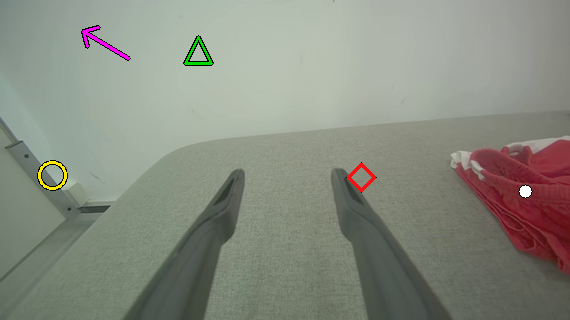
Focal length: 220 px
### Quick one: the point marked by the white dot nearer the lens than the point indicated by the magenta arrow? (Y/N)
Y

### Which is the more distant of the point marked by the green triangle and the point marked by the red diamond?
point marked by the green triangle

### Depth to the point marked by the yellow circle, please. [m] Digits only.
0.839

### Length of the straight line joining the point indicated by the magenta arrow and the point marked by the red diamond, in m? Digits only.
0.820

